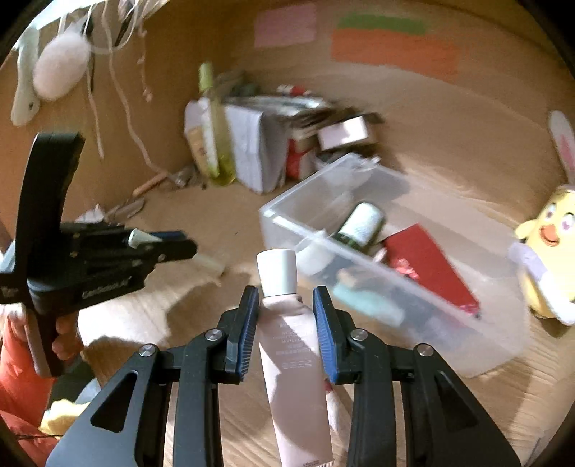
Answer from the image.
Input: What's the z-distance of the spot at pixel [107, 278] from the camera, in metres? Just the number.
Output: 0.097
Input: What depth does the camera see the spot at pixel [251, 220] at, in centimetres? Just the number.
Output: 30.2
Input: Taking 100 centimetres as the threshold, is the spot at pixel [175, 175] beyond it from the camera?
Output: No.
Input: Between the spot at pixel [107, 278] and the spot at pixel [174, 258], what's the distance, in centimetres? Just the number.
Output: 7.0
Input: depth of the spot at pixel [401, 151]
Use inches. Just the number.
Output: 12.1
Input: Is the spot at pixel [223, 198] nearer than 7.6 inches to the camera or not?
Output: No.
